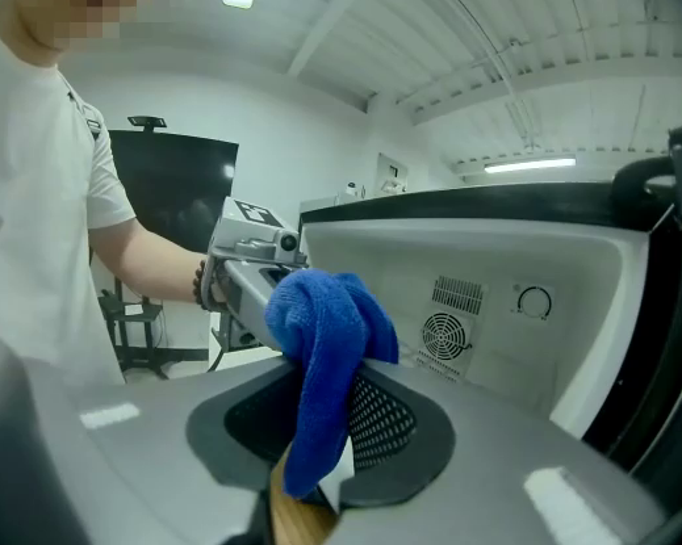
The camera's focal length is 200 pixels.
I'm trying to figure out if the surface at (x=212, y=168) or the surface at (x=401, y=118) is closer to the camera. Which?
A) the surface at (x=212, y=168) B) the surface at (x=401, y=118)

A

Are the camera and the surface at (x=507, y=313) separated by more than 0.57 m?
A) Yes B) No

B

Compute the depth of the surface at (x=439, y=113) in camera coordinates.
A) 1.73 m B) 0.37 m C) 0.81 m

A

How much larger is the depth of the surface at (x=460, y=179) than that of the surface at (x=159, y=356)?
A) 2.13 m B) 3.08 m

A

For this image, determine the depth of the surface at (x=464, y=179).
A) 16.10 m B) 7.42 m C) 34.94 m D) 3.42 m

D

